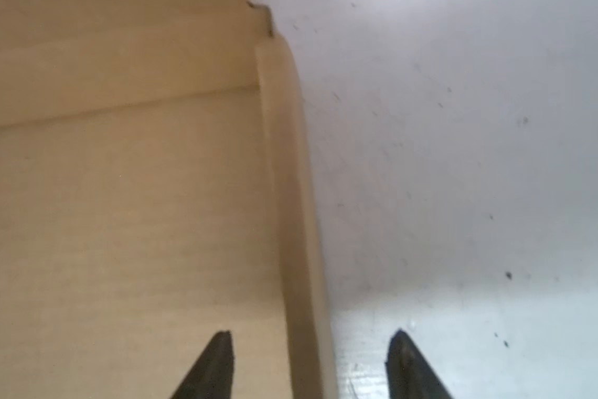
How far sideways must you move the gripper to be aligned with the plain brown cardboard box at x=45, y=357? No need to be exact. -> Left by 0.11 meters
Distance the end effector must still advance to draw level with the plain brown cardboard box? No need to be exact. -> 0.04 meters
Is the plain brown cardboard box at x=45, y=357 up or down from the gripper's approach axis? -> Down
